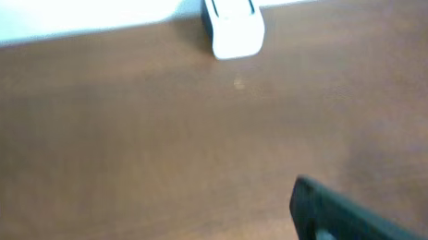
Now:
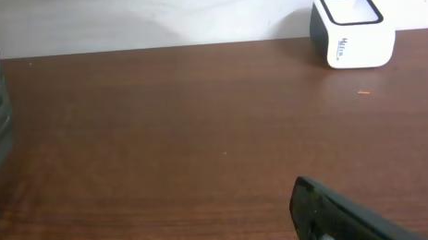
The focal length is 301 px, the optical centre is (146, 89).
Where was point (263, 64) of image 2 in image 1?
[163, 54]
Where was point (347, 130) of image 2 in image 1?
[224, 128]
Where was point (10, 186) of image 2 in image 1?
out of view
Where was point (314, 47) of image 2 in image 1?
[204, 31]
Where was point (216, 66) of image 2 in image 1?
[121, 60]
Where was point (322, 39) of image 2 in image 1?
[209, 30]
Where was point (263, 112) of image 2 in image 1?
[164, 115]
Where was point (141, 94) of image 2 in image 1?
[54, 104]
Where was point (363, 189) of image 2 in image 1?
[231, 185]
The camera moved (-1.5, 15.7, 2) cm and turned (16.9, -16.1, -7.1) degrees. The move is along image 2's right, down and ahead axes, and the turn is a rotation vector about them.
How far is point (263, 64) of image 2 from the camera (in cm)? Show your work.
Same point in image 1: (163, 54)
Lens distortion: small
Without the rotation = (163, 54) rotated by (-16.9, 16.1, 7.1) degrees = (252, 153)
Parallax in y = 153 - 64 = 89 px
Pixels from centre = 153 - 89 = 64 px
Depth = (focal length * move down - pixels from centre * move ahead) / parallax = (301 * 15.7 - 64 * 2) / 89 = (4725.7 - 128) / 89 = 4597.7 / 89 = 51.7 cm
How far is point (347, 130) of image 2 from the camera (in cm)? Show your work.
Same point in image 1: (224, 128)
Lens distortion: small
Without the rotation = (224, 128) rotated by (-16.9, 16.1, 7.1) degrees = (325, 255)
Parallax in y = 255 - 130 = 125 px
Pixels from centre = 255 - 89 = 166 px
Depth = (focal length * move down - pixels from centre * move ahead) / parallax = (301 * 15.7 - 166 * 2) / 125 = (4725.7 - 332) / 125 = 4393.7 / 125 = 35.1 cm
